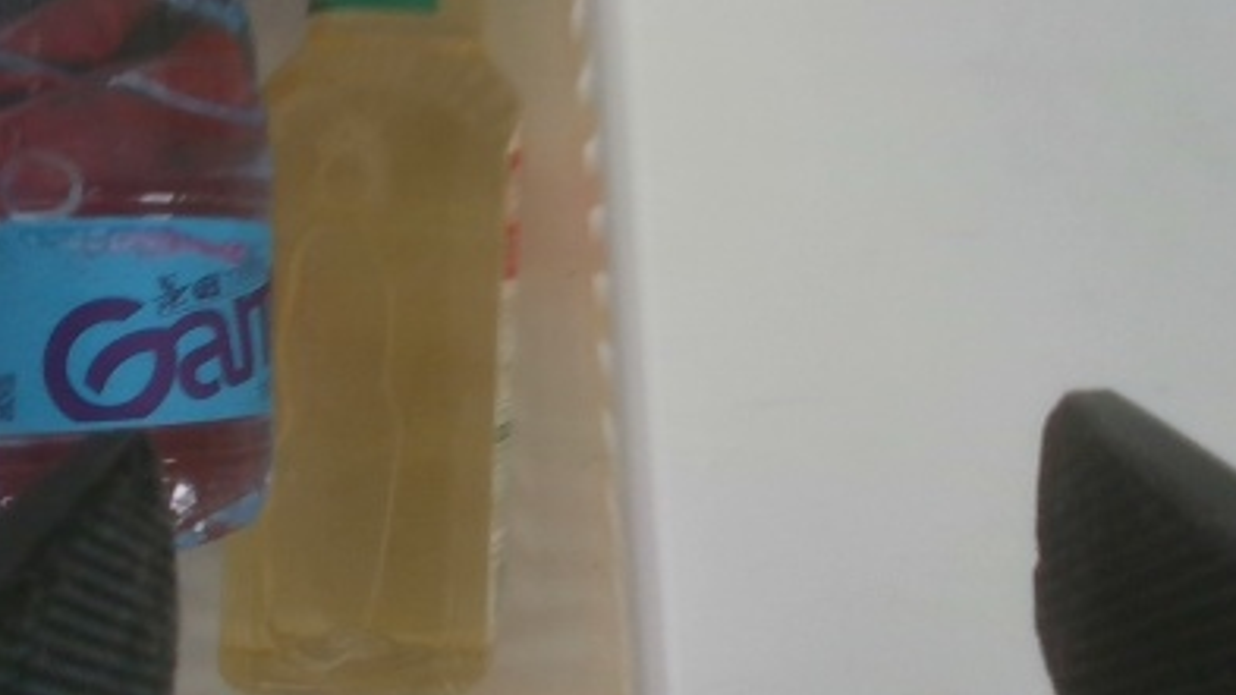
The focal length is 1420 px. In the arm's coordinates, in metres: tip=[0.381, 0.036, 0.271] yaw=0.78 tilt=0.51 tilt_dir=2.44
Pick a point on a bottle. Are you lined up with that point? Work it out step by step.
Bottle: at (102, 158)
Going straight down, the gripper lands at: (656, 391)
Error right in the picture ≈ -0.095 m
Error up in the picture ≈ 0.050 m
Picture right, in the arm's axes = (cos(yaw), sin(yaw)) = (cos(0.78), sin(0.78)) = (0.711, 0.703)
Picture up, in the arm's axes = (-sin(yaw), cos(yaw)) = (-0.703, 0.711)
Move = error right × picture right + error up × picture up = -0.095 × (0.711, 0.703) + 0.050 × (-0.703, 0.711) = (-0.103, -0.031) m
New position = tip + move = (0.381, 0.036) + (-0.103, -0.031) = (0.278, 0.005) m
Length of the move = √((-0.103)² + (-0.031)²) = 0.108 m
Lined up (within 0.02 m)? 0.108 ≥ 0.02, so no
